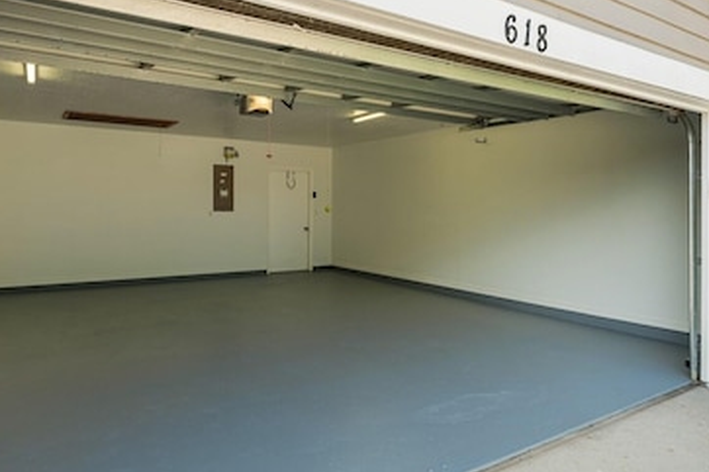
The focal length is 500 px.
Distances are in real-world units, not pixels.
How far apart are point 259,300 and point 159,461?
173 inches

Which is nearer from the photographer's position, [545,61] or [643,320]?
[545,61]

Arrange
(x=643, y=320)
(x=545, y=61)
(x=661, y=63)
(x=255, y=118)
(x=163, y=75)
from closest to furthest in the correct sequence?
(x=545, y=61) < (x=661, y=63) < (x=163, y=75) < (x=643, y=320) < (x=255, y=118)

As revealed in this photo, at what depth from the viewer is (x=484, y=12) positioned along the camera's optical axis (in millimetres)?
2223

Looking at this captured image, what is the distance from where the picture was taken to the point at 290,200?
953cm

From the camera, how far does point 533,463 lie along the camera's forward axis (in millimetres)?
2710

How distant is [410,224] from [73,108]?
507 cm

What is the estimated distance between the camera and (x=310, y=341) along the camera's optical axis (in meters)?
4.97

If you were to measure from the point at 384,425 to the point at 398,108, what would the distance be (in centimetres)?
363

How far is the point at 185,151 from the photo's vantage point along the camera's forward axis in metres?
8.35

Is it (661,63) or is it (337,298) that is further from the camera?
(337,298)

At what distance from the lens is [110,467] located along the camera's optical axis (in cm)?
255

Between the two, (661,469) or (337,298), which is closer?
(661,469)

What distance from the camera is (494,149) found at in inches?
265

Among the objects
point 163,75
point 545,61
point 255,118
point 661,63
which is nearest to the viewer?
point 545,61

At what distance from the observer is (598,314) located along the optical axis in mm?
5660

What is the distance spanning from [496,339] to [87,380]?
3.69m

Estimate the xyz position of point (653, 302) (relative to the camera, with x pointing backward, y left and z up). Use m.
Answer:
(-5.17, -3.02, -0.66)

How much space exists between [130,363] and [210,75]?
8.12ft

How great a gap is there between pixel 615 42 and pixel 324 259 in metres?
7.71

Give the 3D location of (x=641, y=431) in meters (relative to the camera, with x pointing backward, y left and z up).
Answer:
(-3.11, -1.73, -1.18)

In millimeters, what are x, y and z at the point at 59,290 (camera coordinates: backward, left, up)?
(-7387, 4394, -801)

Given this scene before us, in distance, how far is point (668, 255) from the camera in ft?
16.5
